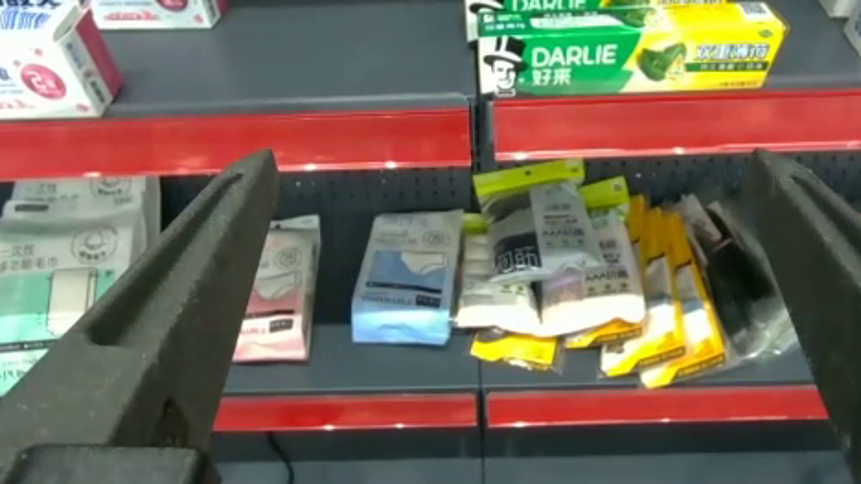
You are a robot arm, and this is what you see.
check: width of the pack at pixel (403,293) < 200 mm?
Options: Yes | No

Yes

